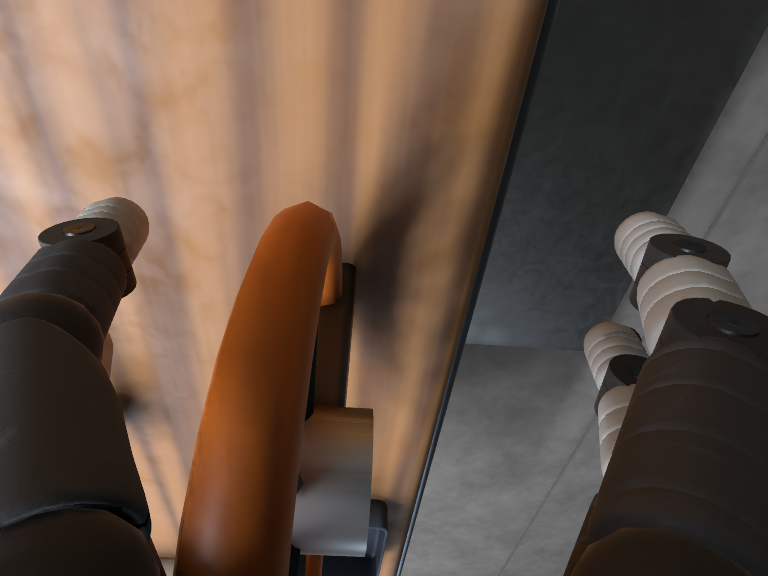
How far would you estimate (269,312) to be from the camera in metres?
0.100

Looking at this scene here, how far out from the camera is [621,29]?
934 millimetres

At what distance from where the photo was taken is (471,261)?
280 mm

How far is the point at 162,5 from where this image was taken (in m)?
0.194

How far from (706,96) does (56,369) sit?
131.1 cm

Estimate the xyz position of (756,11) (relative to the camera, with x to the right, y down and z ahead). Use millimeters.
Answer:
(765, -568, 915)

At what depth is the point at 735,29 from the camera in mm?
934

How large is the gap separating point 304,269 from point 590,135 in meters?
1.144

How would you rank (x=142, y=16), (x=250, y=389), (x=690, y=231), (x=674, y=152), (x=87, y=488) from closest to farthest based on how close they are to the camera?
(x=87, y=488), (x=250, y=389), (x=142, y=16), (x=674, y=152), (x=690, y=231)

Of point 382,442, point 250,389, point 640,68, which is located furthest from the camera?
point 640,68

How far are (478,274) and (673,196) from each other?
3.624 ft

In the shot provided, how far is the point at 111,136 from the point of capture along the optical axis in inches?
9.01

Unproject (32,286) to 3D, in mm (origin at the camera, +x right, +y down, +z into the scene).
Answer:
(-63, 0, 79)

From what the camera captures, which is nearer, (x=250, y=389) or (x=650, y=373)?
(x=650, y=373)

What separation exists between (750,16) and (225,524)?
1.299m

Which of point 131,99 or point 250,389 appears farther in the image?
point 131,99

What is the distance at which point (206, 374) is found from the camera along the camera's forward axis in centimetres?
33.9

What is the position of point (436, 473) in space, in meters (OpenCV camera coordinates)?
(0.235, 0.830, 1.993)

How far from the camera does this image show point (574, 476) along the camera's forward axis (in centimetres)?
200.8

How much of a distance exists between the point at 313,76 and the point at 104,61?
9.7cm

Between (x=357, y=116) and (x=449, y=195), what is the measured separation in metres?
0.066

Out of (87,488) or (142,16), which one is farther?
(142,16)

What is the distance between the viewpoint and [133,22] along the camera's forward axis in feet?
0.650
